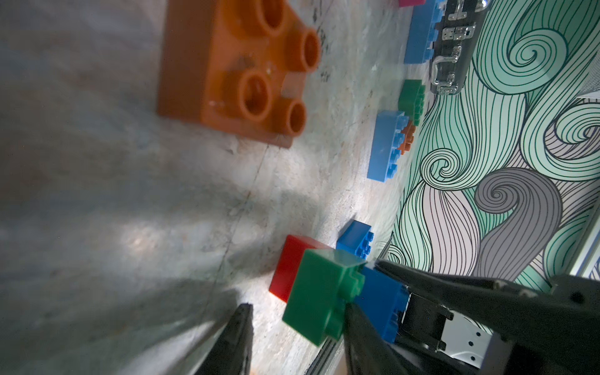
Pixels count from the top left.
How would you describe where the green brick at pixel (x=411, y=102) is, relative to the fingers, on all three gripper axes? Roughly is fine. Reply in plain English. To get to the green brick at pixel (x=411, y=102): 146 millimeters right, 62 millimeters up and 222 millimeters forward.
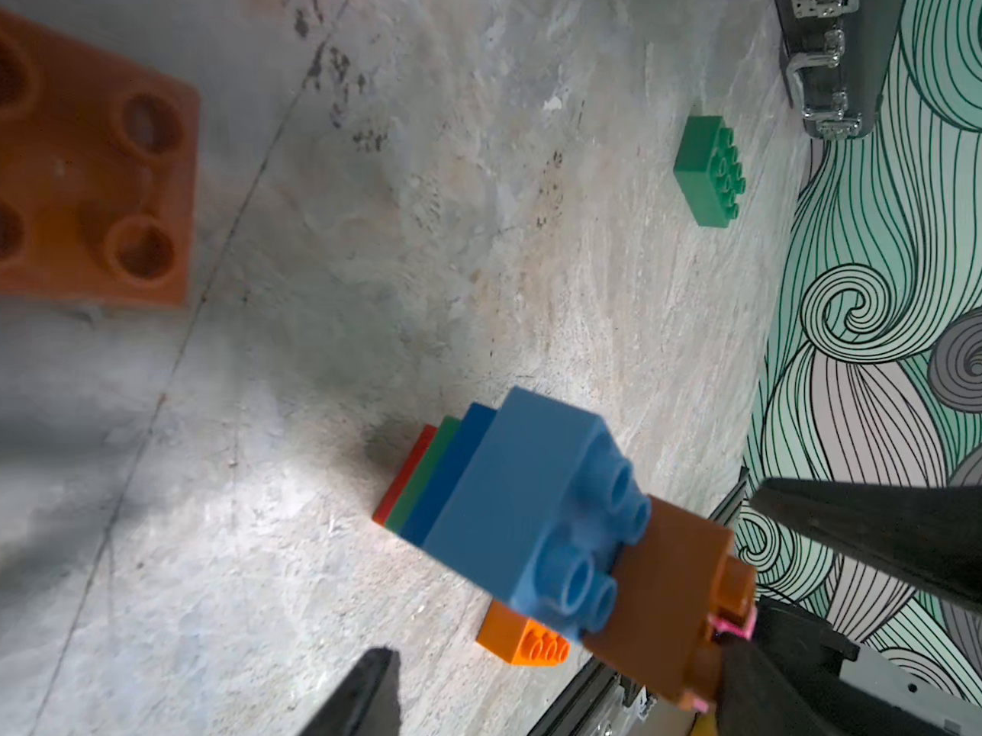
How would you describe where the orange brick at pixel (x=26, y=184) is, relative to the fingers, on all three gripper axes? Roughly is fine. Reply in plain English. To get to the orange brick at pixel (x=26, y=184): 68 millimeters left, 79 millimeters up and 7 millimeters forward.
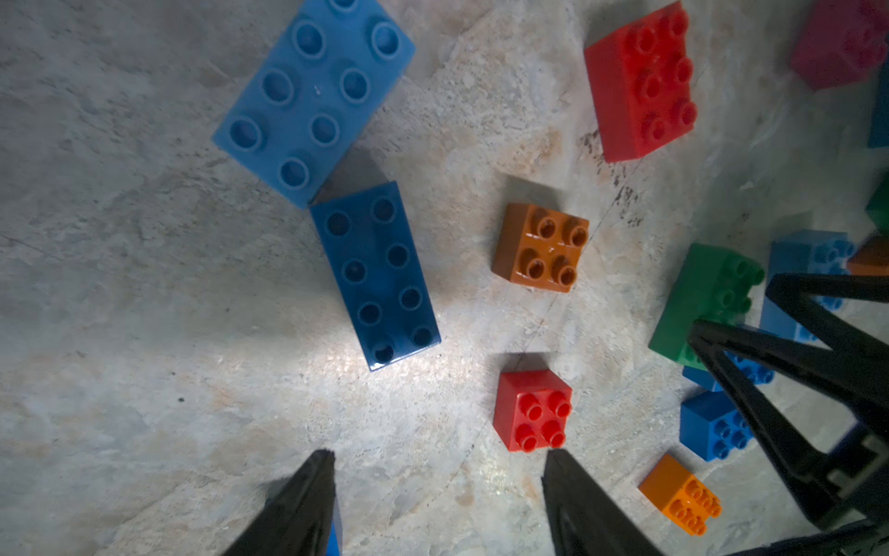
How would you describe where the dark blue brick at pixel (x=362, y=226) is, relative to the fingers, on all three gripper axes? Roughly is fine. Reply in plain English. To get to the dark blue brick at pixel (x=362, y=226): 28 millimeters left, 54 millimeters up and 47 millimeters forward.
